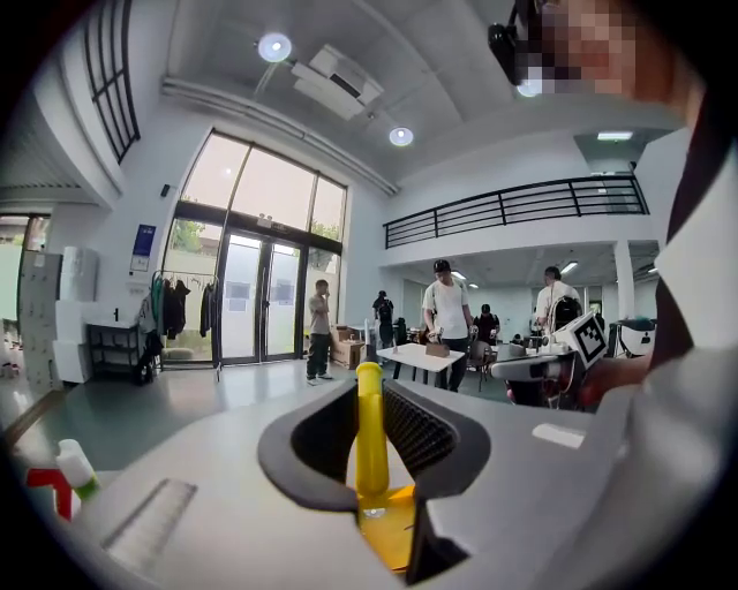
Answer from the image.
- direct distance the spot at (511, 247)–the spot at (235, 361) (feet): 17.6
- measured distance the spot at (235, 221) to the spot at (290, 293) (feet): 5.6
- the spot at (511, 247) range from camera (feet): 8.5
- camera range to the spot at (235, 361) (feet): 8.3
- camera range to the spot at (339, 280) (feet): 13.6
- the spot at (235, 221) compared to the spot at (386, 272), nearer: spot at (235, 221)
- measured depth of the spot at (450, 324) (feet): 6.3
